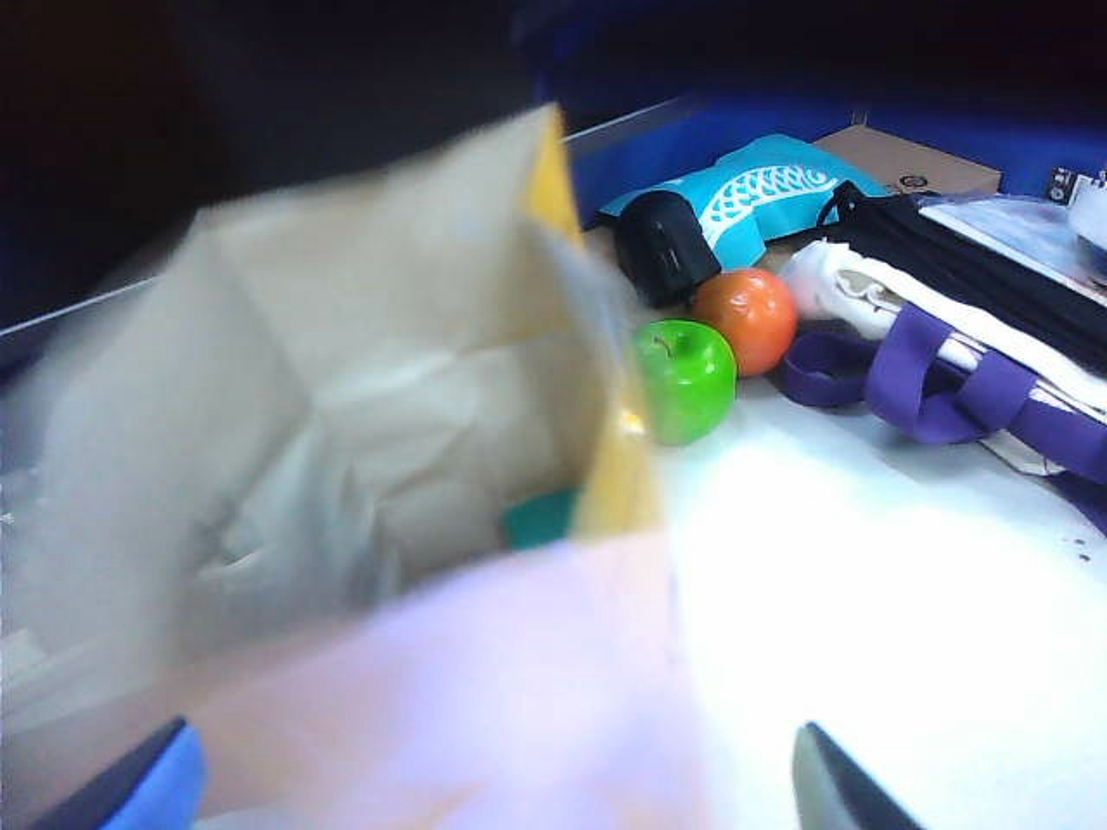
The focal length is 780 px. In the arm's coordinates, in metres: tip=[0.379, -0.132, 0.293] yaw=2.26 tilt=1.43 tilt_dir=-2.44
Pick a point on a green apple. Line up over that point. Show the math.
Green apple: pixel (689, 370)
Going straight down, the gripper lands: below the image
Offset right in the image ~ 0.061 m
Offset up in the image ~ 0.354 m
Image right, in the arm's axes = (cos(yaw), sin(yaw)) = (cos(2.26), sin(2.26)) = (-0.636, 0.772)
Image up, in the arm's axes = (-sin(yaw), cos(yaw)) = (-0.772, -0.636)
Move = offset right * image right + offset up * image up = 0.061 * (-0.636, 0.772) + 0.354 * (-0.772, -0.636) = (-0.312, -0.178) m
Target = tip + move = (0.379, -0.132) + (-0.312, -0.178) = (0.067, -0.310) m
Length of the move = sqrt((-0.312)**2 + (-0.178)**2) = 0.359 m
Already lined up (within 0.02 m)? 0.359 >= 0.02, so no
